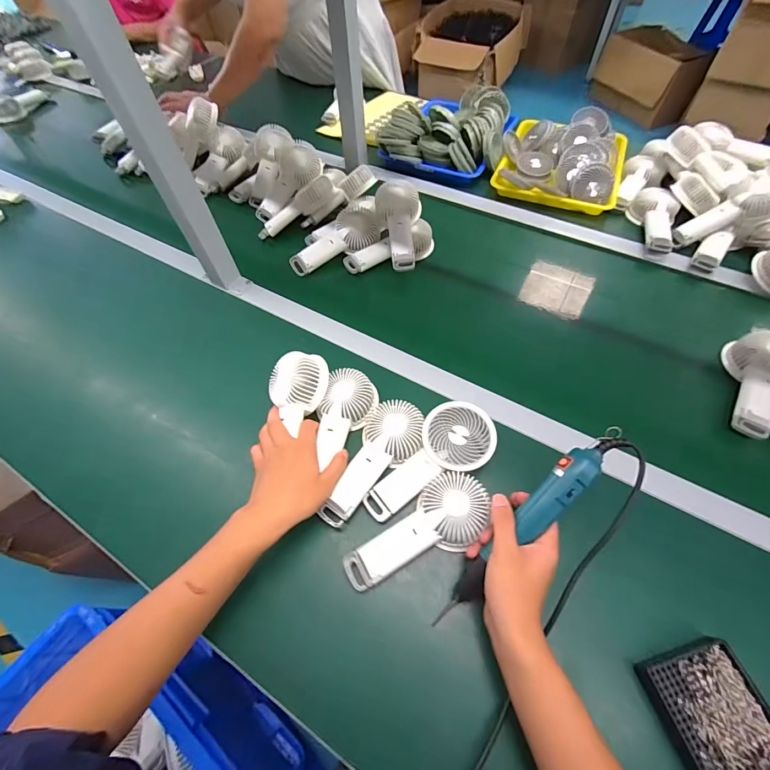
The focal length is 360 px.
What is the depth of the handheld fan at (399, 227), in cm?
67.6
